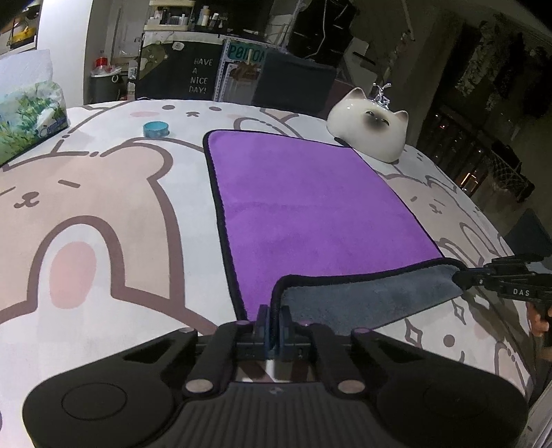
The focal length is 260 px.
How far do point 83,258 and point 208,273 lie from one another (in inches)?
4.18

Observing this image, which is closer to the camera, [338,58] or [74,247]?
[74,247]

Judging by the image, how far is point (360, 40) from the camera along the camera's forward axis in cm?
148.9

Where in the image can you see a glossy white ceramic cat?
(367,133)

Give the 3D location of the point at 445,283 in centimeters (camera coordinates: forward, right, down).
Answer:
(25.3, 19.9, 3.8)

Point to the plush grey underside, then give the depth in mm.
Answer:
[362, 300], 200 mm

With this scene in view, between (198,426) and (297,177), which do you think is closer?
(198,426)

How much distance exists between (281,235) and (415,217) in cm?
24.7

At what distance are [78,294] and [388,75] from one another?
2.700m

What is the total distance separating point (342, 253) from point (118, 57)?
94.67 inches

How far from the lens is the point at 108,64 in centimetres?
129.1

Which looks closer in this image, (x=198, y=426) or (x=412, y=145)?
(x=198, y=426)

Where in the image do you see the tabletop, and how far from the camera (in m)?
(104, 207), 0.202 m

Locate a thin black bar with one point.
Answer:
(497, 276)

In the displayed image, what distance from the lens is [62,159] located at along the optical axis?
0.746ft

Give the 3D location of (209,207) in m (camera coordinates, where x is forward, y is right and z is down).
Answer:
(0.241, -0.064, -0.042)

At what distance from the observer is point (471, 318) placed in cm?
25.0

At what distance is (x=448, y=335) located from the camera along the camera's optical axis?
0.721 feet

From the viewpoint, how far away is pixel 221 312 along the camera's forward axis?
0.572ft

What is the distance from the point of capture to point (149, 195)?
22.9 centimetres

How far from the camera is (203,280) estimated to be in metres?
0.187

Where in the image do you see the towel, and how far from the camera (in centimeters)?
(311, 207), 28.1 centimeters

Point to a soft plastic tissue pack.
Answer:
[28, 110]
